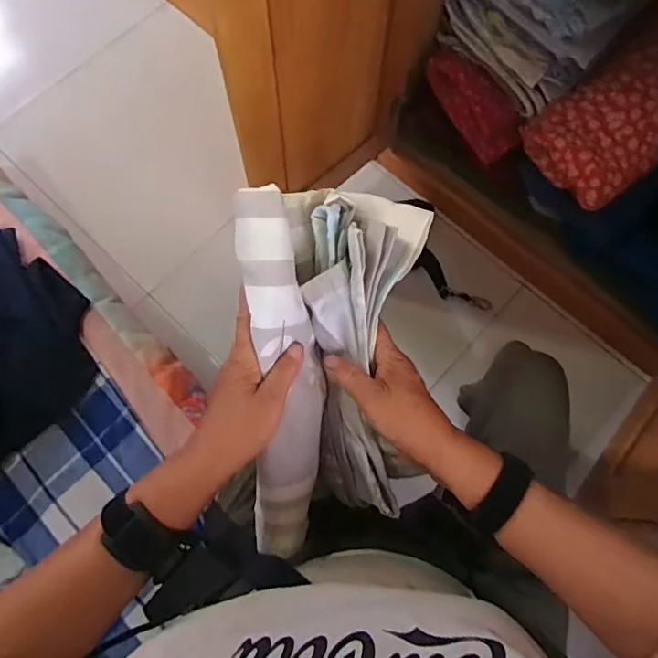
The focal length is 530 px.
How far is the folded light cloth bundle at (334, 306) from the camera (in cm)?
44.7
